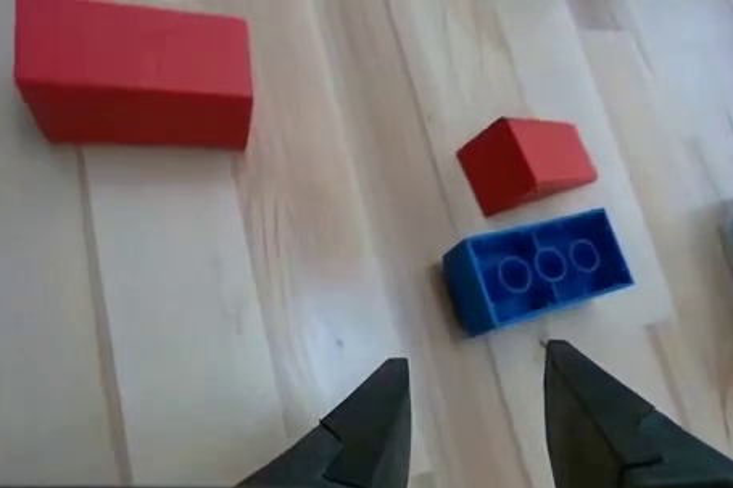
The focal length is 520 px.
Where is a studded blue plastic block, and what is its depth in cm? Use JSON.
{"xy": [538, 269], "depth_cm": 18.4}
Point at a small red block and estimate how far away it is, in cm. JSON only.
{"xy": [525, 161], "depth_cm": 19.1}
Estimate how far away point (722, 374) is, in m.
0.228
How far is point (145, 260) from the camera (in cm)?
16.0
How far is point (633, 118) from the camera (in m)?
0.253
